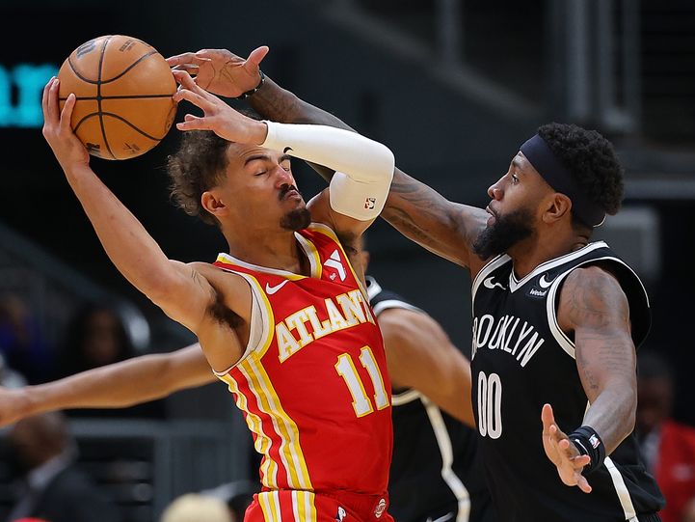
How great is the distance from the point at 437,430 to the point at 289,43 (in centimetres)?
1397

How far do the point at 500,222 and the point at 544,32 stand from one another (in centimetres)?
1727

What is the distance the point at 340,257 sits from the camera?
33.2 ft

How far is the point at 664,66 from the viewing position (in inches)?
1032

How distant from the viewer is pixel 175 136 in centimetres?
2332

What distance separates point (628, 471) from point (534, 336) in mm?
578

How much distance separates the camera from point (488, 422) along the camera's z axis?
9654 millimetres

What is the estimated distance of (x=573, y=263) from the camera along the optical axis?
370 inches

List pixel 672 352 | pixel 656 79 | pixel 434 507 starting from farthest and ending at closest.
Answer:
pixel 656 79, pixel 672 352, pixel 434 507

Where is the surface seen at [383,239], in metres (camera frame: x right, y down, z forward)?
(0.32, -0.19, 24.42)

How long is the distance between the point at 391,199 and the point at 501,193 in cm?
89

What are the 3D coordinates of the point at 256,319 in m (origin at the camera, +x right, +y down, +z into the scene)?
(-0.32, 0.21, 9.49)

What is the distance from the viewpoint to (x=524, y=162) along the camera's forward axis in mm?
9852

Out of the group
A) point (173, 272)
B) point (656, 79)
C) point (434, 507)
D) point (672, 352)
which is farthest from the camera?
point (656, 79)

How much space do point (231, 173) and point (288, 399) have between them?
37.6 inches

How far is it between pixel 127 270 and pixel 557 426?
1.53m

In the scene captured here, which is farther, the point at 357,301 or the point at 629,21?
the point at 629,21

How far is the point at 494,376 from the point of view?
9562 mm

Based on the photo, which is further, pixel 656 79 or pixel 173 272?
pixel 656 79

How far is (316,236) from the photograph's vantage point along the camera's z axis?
1021 centimetres

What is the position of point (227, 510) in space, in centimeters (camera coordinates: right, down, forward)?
(-64, 132, 1434)

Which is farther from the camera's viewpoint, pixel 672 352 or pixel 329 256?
pixel 672 352

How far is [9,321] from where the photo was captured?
22.3 metres
